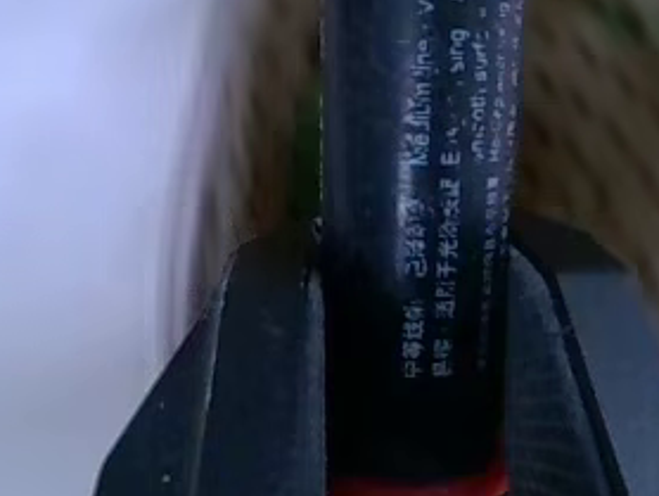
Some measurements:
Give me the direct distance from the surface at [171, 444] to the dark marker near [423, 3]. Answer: 4.0 centimetres
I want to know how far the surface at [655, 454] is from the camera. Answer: 6.1 centimetres
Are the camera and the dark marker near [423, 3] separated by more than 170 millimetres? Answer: no
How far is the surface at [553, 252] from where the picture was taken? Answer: 8.3 centimetres
